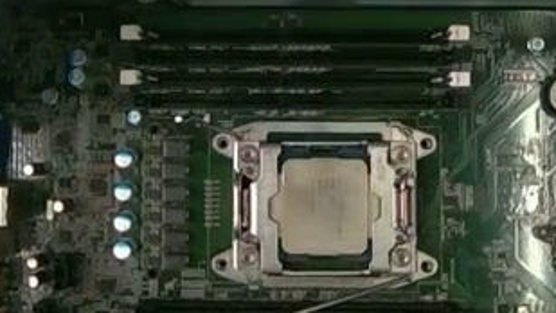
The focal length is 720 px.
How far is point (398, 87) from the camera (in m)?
0.331
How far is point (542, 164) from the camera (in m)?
0.330
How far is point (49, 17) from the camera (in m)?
0.337
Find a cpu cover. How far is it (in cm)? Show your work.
Position in the image: (393, 211)
Edges: (233, 204), (414, 204)
Size in pixels = 414 - 233 = 181 px
True size ≈ 8.2 cm
Distance from the camera = focal length * true size / size in pixels = 720 * 8.2 / 181 = 32.6 cm
